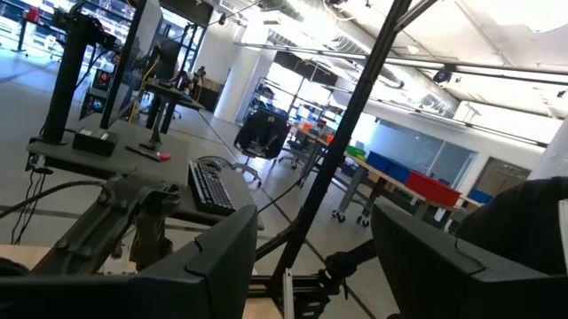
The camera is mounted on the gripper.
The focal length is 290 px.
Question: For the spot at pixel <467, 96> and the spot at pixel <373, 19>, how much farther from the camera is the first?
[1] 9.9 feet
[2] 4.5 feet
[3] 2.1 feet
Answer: [2]

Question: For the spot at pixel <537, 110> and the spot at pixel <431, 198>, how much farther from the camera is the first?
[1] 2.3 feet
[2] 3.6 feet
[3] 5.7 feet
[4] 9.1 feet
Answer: [3]

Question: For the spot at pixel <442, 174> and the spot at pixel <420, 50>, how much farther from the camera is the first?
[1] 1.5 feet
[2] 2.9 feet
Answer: [2]

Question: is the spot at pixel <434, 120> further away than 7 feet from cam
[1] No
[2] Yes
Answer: [2]

